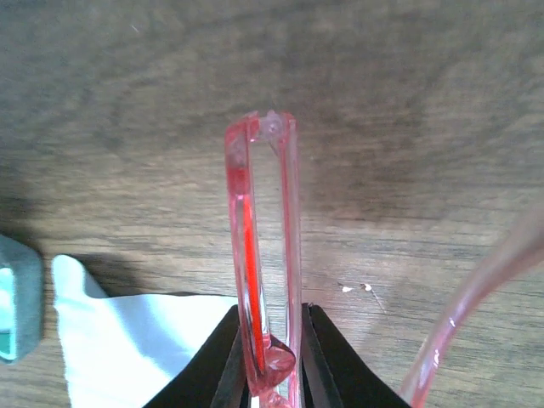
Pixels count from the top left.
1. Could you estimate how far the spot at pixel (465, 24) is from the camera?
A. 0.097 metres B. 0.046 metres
A. 0.097 metres
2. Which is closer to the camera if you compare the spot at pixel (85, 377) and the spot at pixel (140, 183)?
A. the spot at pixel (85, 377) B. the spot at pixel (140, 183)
B. the spot at pixel (140, 183)
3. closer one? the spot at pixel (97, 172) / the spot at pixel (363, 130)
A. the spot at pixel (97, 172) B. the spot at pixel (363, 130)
B. the spot at pixel (363, 130)
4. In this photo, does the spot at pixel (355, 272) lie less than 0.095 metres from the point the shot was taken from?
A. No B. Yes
A. No
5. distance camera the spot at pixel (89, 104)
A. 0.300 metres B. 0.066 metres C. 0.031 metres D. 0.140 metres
D. 0.140 metres
